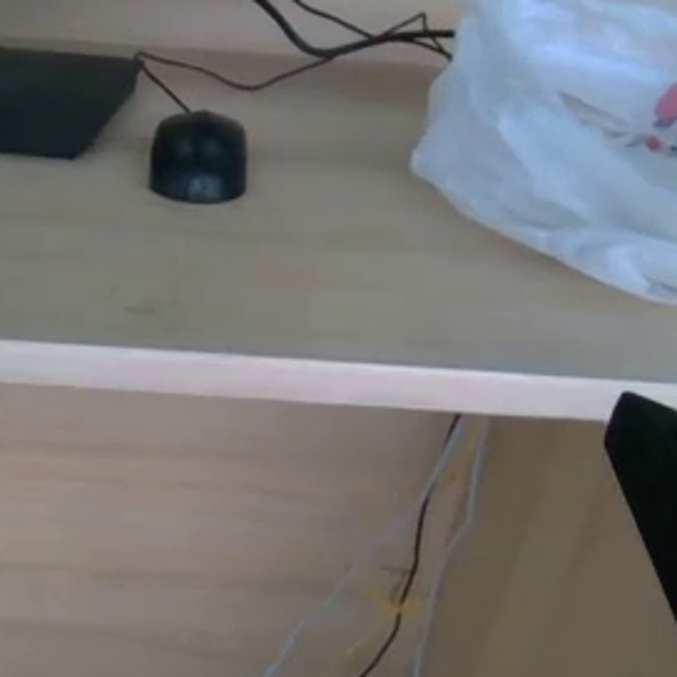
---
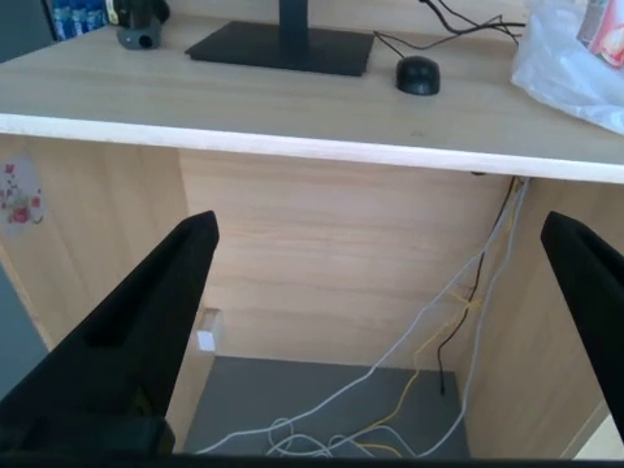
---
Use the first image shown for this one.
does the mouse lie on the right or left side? left
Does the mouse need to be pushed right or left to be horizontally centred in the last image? left
